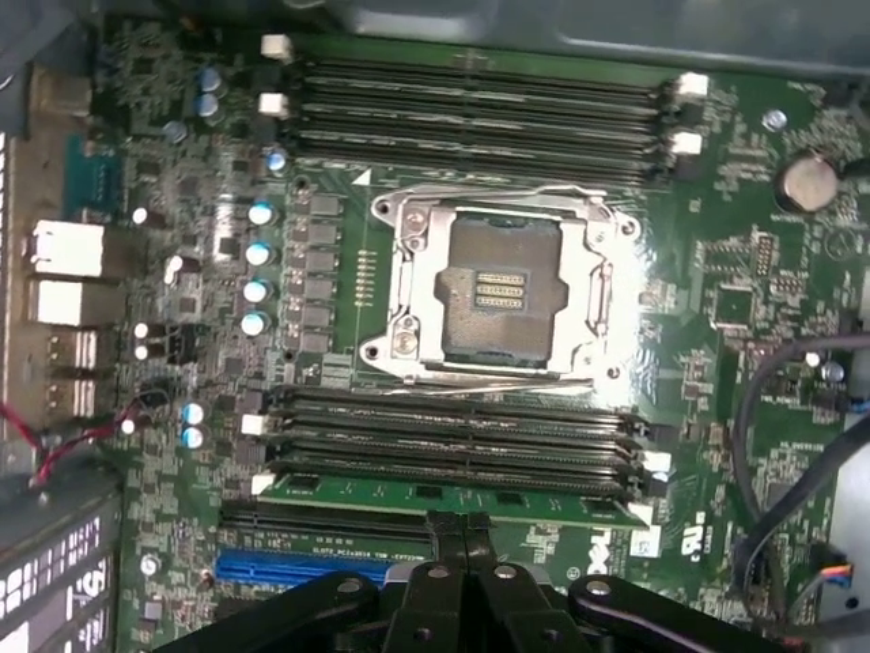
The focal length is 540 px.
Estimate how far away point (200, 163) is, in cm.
20.4
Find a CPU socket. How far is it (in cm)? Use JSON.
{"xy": [496, 293], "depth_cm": 20.4}
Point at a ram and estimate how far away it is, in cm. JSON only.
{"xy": [449, 499], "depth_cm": 19.5}
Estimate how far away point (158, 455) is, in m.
0.211
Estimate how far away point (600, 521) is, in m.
0.188
